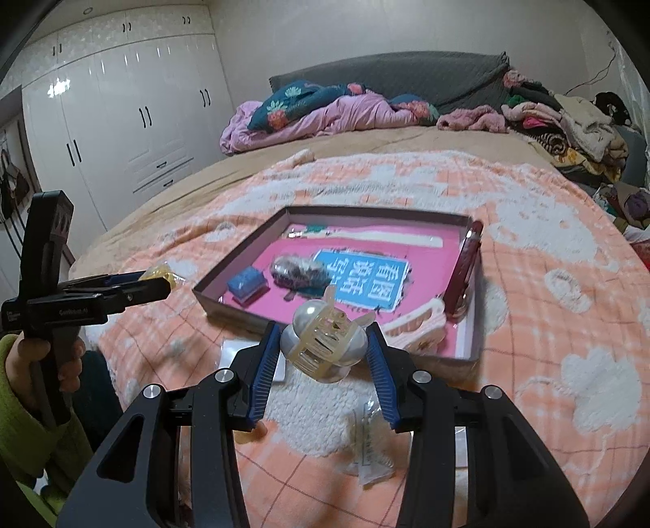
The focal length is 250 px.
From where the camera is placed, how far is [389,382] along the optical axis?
0.074 m

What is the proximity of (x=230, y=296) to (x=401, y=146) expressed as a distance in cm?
85.2

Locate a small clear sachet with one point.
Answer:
(372,443)

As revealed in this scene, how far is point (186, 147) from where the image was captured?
206.9cm

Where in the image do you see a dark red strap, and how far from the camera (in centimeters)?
(465, 268), 20.7 centimeters

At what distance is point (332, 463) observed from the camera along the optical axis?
14.4cm

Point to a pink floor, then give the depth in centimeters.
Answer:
(244, 252), 34.9 centimeters

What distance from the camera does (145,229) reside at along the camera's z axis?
705 mm

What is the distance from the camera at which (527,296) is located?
0.203 meters

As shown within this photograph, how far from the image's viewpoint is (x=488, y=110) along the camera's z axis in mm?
1054

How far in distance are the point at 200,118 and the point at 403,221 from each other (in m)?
2.754

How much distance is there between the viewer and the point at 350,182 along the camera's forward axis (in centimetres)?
56.1

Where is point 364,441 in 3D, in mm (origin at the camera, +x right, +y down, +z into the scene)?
(29, 121, 140)

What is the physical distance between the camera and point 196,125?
209.8cm

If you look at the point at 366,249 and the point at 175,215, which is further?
the point at 175,215

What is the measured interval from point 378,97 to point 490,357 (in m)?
1.613

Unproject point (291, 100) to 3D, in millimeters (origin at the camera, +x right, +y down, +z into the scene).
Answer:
(-204, -1065, 1334)

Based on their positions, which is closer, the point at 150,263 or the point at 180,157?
the point at 150,263

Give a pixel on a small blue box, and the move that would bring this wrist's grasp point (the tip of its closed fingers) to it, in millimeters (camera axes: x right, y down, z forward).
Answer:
(246, 284), offset (-91, -15, 156)

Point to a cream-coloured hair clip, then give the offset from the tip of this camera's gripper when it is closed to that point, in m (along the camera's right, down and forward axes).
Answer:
[417, 325], offset (0.077, 0.012, 0.063)

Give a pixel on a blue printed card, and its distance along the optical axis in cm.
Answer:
(362, 276), 28.8 cm

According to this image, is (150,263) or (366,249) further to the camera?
(150,263)

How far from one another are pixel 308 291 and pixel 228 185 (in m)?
0.718
